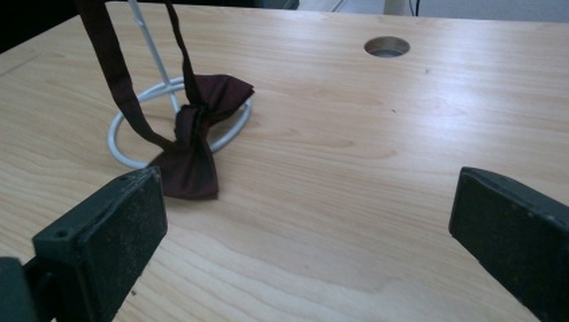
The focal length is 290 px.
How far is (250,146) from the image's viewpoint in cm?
24.4

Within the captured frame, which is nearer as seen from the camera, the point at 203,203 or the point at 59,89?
the point at 203,203

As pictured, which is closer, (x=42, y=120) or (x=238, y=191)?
(x=238, y=191)

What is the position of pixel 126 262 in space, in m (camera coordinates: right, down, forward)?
(-0.038, 0.024, 0.069)

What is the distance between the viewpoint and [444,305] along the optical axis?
0.149m

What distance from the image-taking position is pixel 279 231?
0.188 metres

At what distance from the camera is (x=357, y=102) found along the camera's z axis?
0.266 meters

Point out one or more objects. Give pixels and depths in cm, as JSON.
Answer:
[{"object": "thin strap", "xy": [114, 66], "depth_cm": 17.5}]

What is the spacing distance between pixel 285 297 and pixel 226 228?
6.0cm

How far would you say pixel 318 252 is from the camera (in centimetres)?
17.6

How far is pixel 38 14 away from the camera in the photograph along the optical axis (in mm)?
679

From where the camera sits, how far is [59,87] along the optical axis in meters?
0.350

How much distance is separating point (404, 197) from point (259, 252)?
4.00 inches

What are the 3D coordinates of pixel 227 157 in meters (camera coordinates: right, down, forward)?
(-0.046, -0.002, 0.238)

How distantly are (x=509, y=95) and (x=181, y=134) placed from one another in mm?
271

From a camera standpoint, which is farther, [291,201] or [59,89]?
[59,89]

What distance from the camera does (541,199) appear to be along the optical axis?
6.7 cm

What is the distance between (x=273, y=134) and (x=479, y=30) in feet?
0.896
